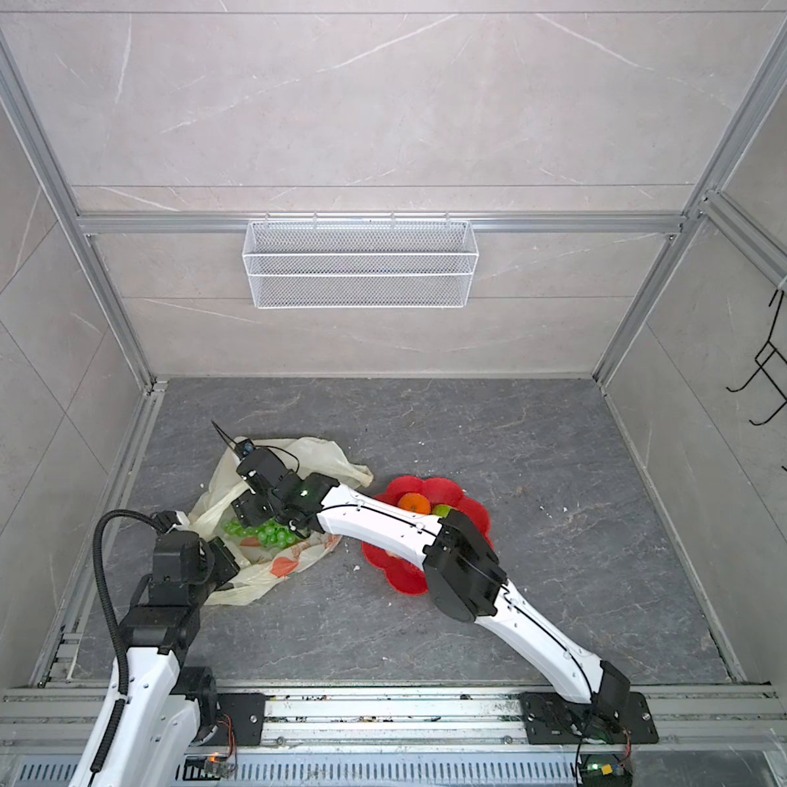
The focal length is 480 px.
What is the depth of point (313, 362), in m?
1.23
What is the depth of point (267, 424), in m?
1.14
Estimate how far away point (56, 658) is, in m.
0.84
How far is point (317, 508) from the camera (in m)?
0.69
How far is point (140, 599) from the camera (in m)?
0.63
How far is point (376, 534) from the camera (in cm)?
65.3
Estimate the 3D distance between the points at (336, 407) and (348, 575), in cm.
42.0
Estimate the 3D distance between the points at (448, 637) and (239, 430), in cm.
63.2
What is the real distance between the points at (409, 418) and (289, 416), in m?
0.29
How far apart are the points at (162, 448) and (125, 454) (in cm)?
11.6
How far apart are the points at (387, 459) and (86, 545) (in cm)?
66.1
